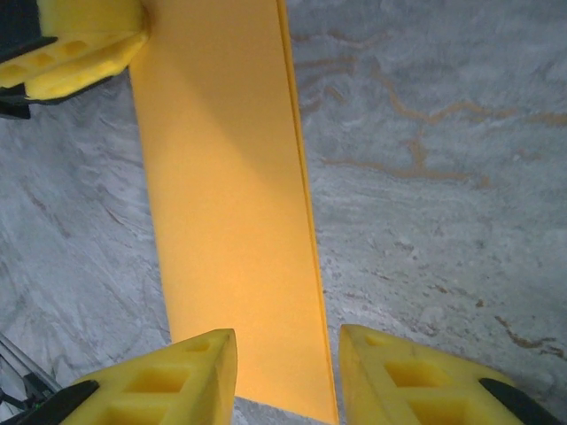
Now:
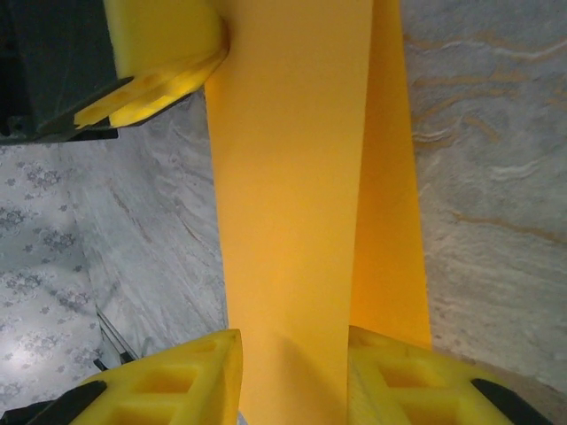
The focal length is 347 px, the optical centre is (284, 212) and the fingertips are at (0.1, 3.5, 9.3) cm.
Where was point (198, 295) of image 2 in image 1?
[119, 280]
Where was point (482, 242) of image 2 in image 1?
[340, 178]
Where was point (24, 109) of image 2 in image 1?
out of view
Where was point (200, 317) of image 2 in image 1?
[121, 303]
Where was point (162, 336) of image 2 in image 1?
[78, 338]
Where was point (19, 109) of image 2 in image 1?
out of view
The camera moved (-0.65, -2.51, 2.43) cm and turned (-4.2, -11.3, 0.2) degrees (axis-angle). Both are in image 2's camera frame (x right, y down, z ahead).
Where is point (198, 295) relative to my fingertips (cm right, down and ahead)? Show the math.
Same point in image 1: (119, 280)
Lens distortion: small
With the camera's turn undone = (119, 280) rotated by (4.2, 11.3, -0.2) degrees = (198, 251)
Parallax in y = 251 − 295 = -44 px
Pixels from centre = 251 − 212 = 39 px
Depth = (focal length × move down − pixels from centre × move ahead) ÷ parallax = (347 × (-2.51) − 39 × 2.43) ÷ (-44) = (-870.97 − 94.77) ÷ (-44) = -965.74 ÷ (-44) = 21.9 cm
Right of the camera = (x − centre x) × depth ÷ focal length = (198 − 284) × 21.9 ÷ 347 = -5.4 cm
Down from the camera = (y − centre y) × depth ÷ focal length = (295 − 212) × 21.9 ÷ 347 = 5.2 cm
Offset = (right, down, depth) − fingertips = (-5.4, 5.2, 21.9) − (0.1, 3.5, 9.3) = (-5.5, 1.7, 12.6) cm
If I closed now, would that point be between the fingertips? no
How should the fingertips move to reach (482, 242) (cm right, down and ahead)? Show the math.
Same point in image 1: (340, 178)
Lens distortion: small
With the camera's turn undone = (340, 178) rotated by (4.2, 11.3, -0.2) degrees = (414, 149)
Parallax in y = 149 − 242 = -93 px
Pixels from centre = 149 − 212 = -63 px
Depth = (focal length × move down − pixels from centre × move ahead) ÷ parallax = (347 × (-2.51) − (-63) × 2.43) ÷ (-93) = (-870.97 − (-153.09)) ÷ (-93) = -717.88 ÷ (-93) = 7.7 cm
Right of the camera = (x − centre x) × depth ÷ focal length = (482 − 284) × 7.7 ÷ 347 = 4.4 cm
Down from the camera = (y − centre y) × depth ÷ focal length = (242 − 212) × 7.7 ÷ 347 = 0.7 cm
Offset = (right, down, depth) − fingertips = (4.4, 0.7, 7.7) − (0.1, 3.5, 9.3) = (4.3, -2.8, -1.6) cm
If I closed now, would that point be between the fingertips? no
